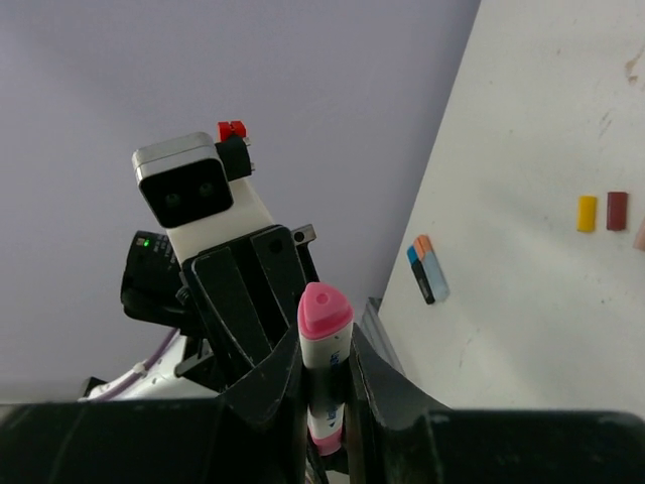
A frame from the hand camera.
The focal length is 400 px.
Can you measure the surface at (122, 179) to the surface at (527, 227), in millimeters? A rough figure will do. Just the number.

580

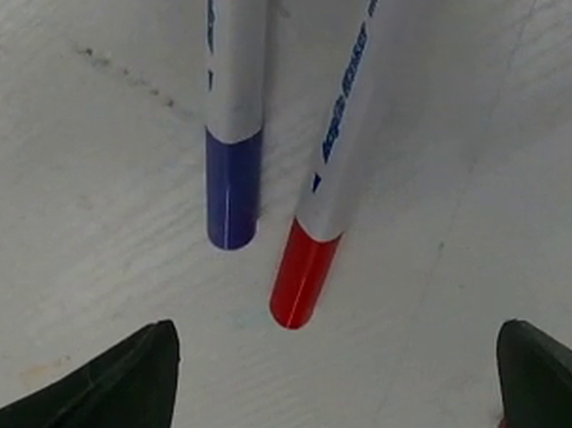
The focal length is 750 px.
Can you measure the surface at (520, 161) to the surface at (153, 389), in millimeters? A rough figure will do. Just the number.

100

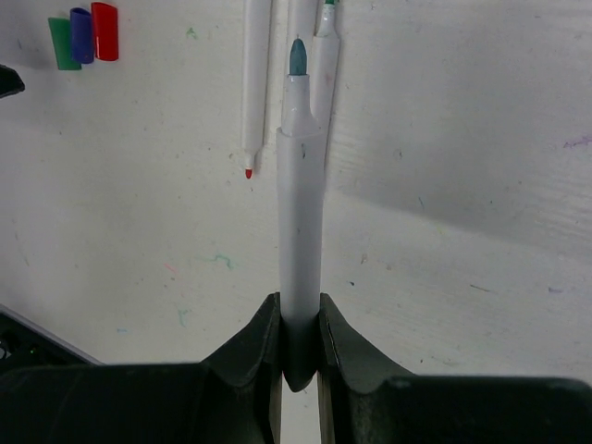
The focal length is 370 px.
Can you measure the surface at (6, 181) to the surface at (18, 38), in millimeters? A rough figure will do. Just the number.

156

